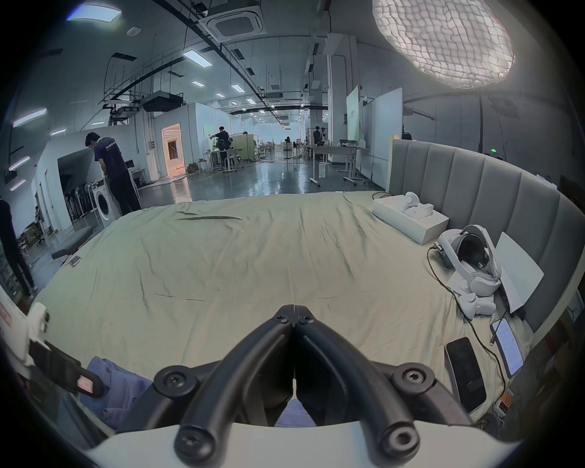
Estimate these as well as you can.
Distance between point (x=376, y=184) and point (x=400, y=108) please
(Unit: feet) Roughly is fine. 5 feet
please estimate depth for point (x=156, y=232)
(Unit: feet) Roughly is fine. 2 feet
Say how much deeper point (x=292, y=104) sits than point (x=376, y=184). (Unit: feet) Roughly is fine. 9 feet
